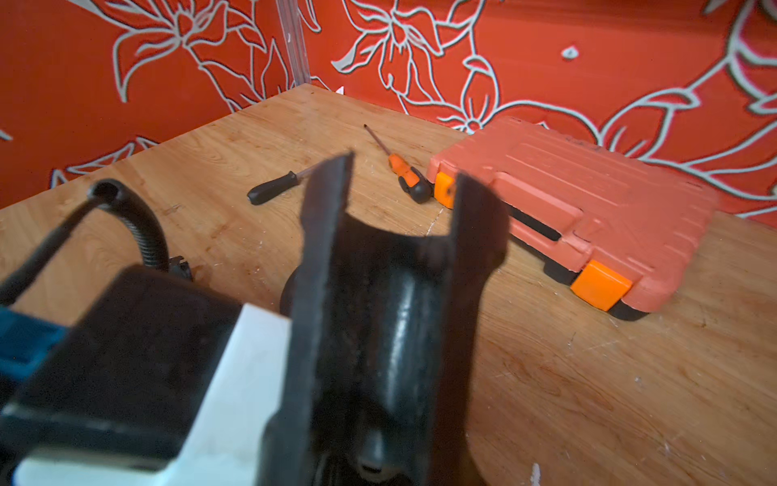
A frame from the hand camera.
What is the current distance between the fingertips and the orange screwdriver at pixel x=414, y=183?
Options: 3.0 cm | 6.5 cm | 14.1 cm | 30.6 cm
30.6 cm
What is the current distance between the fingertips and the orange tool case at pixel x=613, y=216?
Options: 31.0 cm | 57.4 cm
31.0 cm
